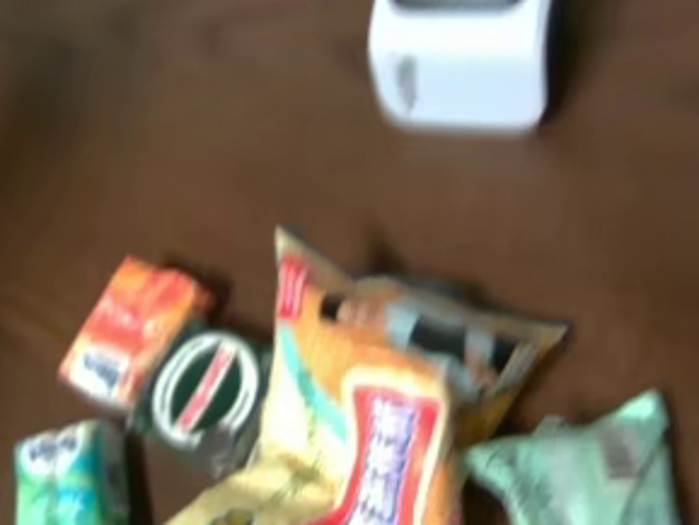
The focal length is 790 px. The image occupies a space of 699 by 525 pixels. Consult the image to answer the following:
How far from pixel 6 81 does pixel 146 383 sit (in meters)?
0.329

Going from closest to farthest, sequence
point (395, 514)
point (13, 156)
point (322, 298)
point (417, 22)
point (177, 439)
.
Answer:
point (395, 514), point (322, 298), point (177, 439), point (417, 22), point (13, 156)

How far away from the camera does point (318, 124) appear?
46.7 centimetres

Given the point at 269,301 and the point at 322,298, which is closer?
the point at 322,298

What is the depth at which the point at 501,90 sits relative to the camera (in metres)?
0.399

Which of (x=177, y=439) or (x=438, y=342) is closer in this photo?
(x=438, y=342)

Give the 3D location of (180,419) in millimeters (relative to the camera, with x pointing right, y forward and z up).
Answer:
(-80, 363, -75)

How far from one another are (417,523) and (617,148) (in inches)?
8.55

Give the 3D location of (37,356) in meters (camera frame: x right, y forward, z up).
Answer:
(-0.181, 0.440, -0.055)

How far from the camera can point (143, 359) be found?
386mm

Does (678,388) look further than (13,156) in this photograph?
No

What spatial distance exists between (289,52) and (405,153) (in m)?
0.123

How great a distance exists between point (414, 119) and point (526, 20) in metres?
0.085

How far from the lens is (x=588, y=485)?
0.286 m

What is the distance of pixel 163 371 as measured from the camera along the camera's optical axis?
38.1cm

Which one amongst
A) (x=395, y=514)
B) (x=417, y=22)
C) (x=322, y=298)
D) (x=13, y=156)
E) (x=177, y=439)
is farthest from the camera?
(x=13, y=156)

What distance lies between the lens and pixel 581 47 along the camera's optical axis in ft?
1.441

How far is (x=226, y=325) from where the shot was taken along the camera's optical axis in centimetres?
41.3

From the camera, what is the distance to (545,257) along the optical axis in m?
0.379

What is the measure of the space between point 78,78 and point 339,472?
1.232 ft

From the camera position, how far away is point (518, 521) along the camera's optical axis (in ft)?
0.917

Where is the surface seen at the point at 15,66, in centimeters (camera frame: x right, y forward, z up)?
(-25.4, 59.4, 14.9)

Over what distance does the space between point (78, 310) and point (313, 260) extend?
0.592 feet
